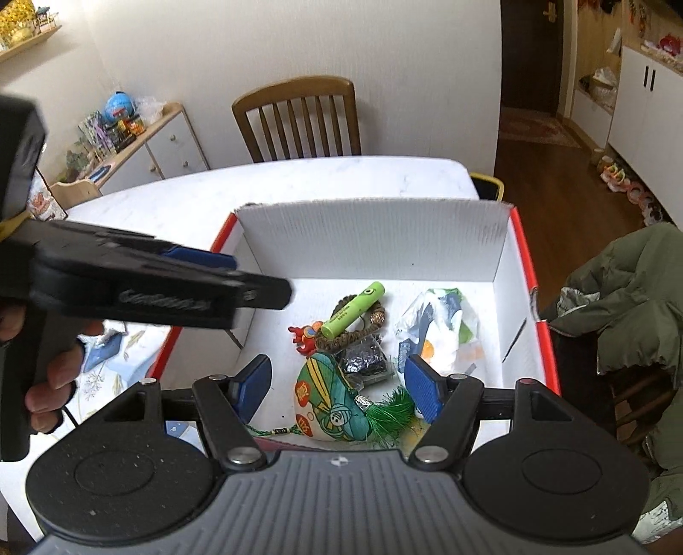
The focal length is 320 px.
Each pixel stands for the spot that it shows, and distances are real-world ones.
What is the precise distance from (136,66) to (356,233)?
4.628 feet

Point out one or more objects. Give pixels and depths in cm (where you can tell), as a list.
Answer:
- tassel (329, 397): 23.5 cm
- green tube (354, 314): 30.3 cm
- green jacket (631, 308)
- dark foil packet (367, 359): 27.6 cm
- wooden chair (299, 120): 108.9 cm
- tissue pack (440, 329): 22.5 cm

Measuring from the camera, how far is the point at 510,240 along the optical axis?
25.8cm

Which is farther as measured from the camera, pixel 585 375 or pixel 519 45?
pixel 519 45

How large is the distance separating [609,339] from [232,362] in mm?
639

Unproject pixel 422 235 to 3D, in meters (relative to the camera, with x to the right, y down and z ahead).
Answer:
(0.082, -0.048, 0.302)

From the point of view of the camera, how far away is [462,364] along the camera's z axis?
8.53 inches

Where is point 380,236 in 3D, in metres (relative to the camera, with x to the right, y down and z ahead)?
(0.041, -0.048, 0.314)

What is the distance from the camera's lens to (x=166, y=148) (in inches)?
41.51

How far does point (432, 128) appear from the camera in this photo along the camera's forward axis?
1.113m

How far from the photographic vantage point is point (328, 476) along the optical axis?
0.051 m

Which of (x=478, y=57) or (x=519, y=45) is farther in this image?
(x=519, y=45)

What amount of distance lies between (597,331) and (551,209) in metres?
1.265

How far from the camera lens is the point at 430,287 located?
34.3cm

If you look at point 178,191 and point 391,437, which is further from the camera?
point 178,191

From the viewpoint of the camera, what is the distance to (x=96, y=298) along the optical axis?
0.086m

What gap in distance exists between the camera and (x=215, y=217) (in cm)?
51.2

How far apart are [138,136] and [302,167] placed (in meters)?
0.916
